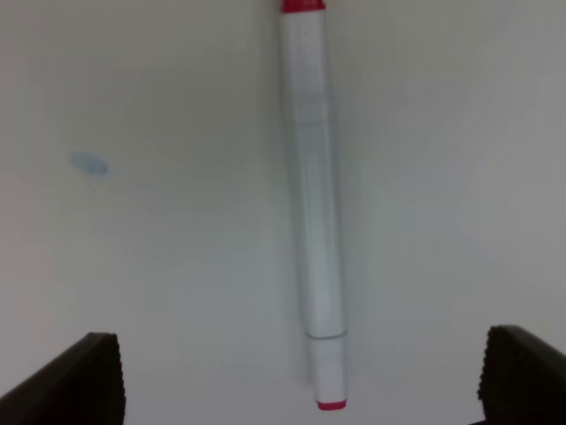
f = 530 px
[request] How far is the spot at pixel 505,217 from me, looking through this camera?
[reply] That's 20.1 centimeters.
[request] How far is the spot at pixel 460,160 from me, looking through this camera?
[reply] That's 19.2 centimeters.
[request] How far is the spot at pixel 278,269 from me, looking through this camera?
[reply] That's 20.2 centimeters.
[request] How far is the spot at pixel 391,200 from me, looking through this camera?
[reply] That's 19.5 centimeters.
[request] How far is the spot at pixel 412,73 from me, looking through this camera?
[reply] That's 17.8 centimeters.
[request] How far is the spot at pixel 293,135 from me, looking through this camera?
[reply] That's 18.2 centimeters.
